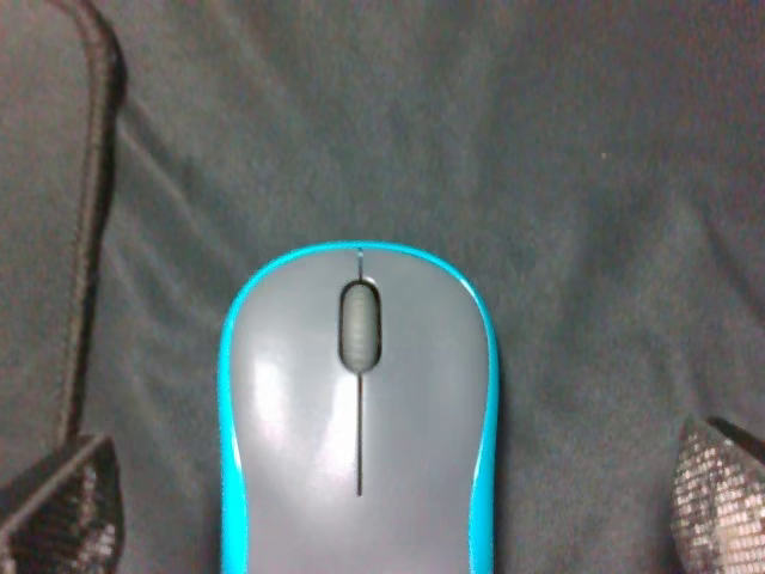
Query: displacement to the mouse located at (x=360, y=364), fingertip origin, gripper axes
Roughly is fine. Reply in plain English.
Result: The displacement from the fingertips to the mouse located at (x=360, y=364) in the end-effector frame is 1 cm to the left, 1 cm up and 2 cm forward.
